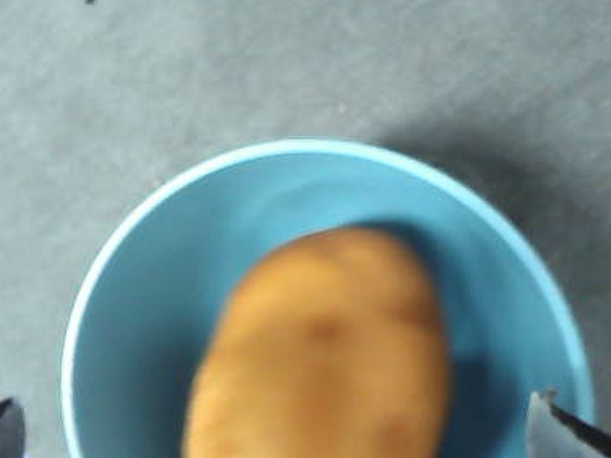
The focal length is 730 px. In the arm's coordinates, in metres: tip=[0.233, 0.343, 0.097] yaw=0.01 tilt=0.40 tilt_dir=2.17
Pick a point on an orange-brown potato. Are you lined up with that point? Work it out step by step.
Orange-brown potato: pixel (318, 411)
Spot straight below the gripper: (307, 396)
Error right in the picture ≈ 0.002 m
Error up in the picture ≈ -0.003 m
Picture right, in the arm's axes = (cos(yaw), sin(yaw)) = (cos(0.01), sin(0.01)) = (1.000, 0.010)
Picture up, in the arm's axes = (-sin(yaw), cos(yaw)) = (-0.010, 1.000)
Move = error right × picture right + error up × picture up = 0.002 × (1.000, 0.010) + (-0.003) × (-0.010, 1.000) = (0.002, -0.003) m
Target = tip + move = (0.233, 0.343) + (0.002, -0.003) = (0.235, 0.340) m
Distance to move = √(0.002² + (-0.003)²) = 0.004 m
Lined up (within 0.02 m)? 0.004 < 0.02, so yes
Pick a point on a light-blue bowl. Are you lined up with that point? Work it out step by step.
Light-blue bowl: pixel (138, 374)
Spot straight below the gripper: (307, 396)
Error right in the picture ≈ -0.052 m
Error up in the picture ≈ -0.003 m
Picture right, in the arm's axes = (cos(yaw), sin(yaw)) = (cos(0.01), sin(0.01)) = (1.000, 0.010)
Picture up, in the arm's axes = (-sin(yaw), cos(yaw)) = (-0.010, 1.000)
Move = error right × picture right + error up × picture up = -0.052 × (1.000, 0.010) + (-0.003) × (-0.010, 1.000) = (-0.052, -0.004) m
Target = tip + move = (0.233, 0.343) + (-0.052, -0.004) = (0.181, 0.339) m
Distance to move = √((-0.052)² + (-0.004)²) = 0.052 m
Lined up (within 0.02 m)? 0.052 ≥ 0.02, so no
